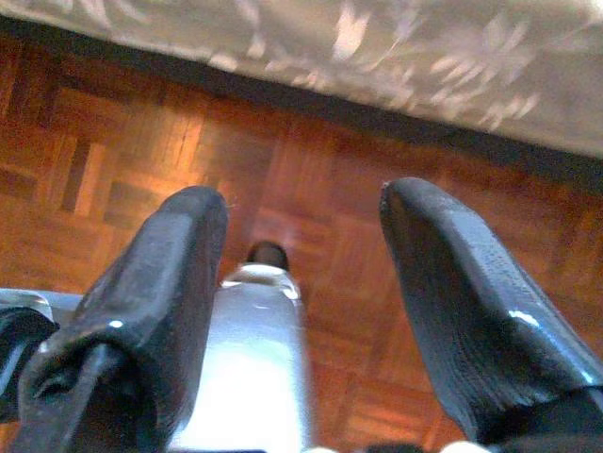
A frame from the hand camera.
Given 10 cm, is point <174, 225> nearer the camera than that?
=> Yes.
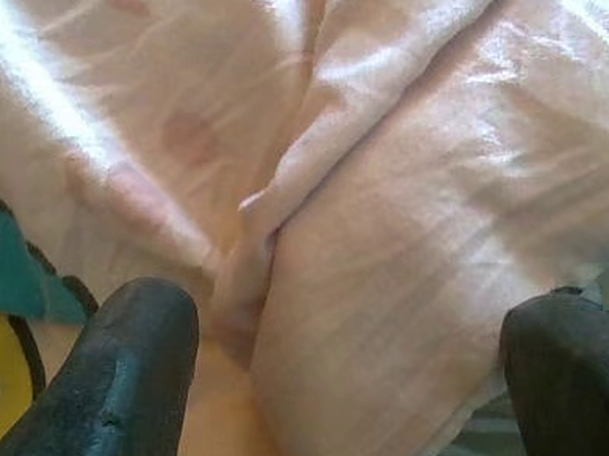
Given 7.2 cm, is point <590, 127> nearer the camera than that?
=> No.
